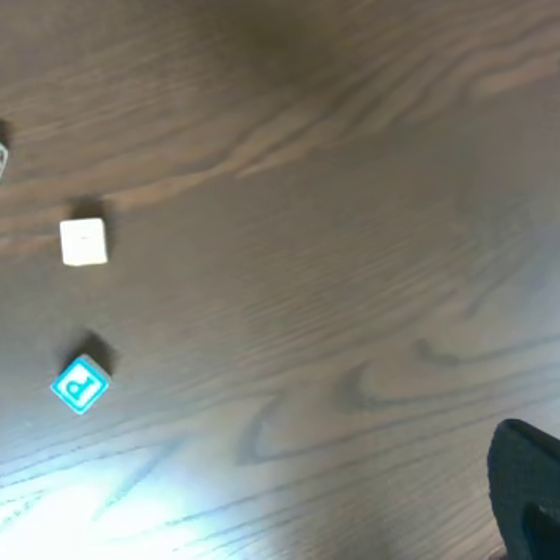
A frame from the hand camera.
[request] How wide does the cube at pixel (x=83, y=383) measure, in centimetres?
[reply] 3.4 cm.
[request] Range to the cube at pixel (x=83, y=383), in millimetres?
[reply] 368 mm.
